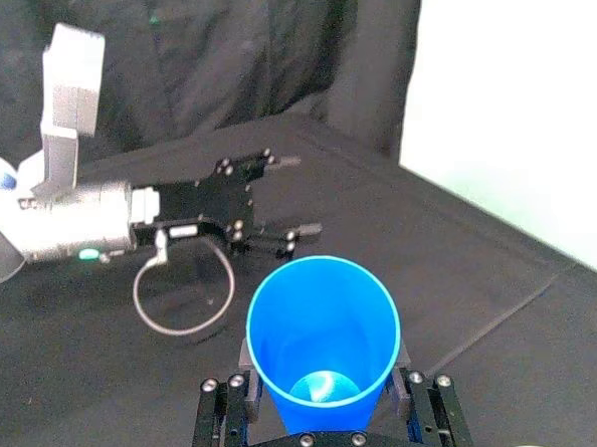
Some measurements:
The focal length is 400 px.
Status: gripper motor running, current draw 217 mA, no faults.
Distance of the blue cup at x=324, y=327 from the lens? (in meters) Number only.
0.191
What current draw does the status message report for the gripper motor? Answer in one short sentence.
The gripper motor is drawing 217 mA.
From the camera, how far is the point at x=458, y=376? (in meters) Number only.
0.325
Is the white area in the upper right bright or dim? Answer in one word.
Bright
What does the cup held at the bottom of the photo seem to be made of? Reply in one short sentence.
It seems to be made of plastic.
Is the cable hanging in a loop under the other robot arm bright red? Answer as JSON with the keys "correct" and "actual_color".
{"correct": false, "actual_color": "light grey or white"}
